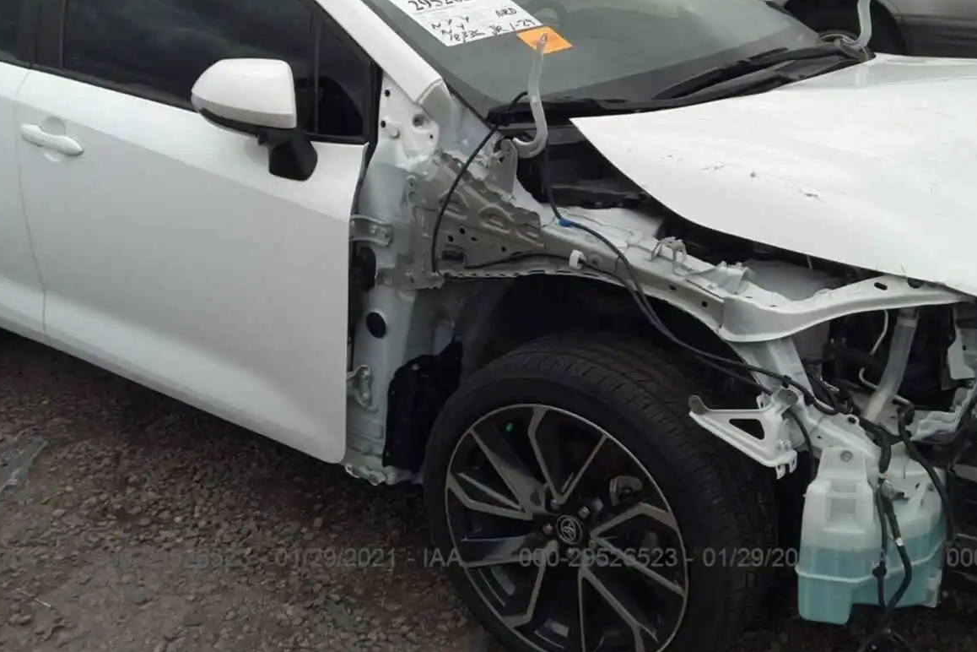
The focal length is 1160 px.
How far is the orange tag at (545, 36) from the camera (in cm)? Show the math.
Edges: (518, 32), (571, 47)
Actual size ≈ 13.7 cm
Size in pixels = √((571 - 518)² + (47 - 32)²) = 55 px
Distance from the camera = focal length × actual size / size in pixels = 1160 × 13.7 / 55 = 288.9 cm
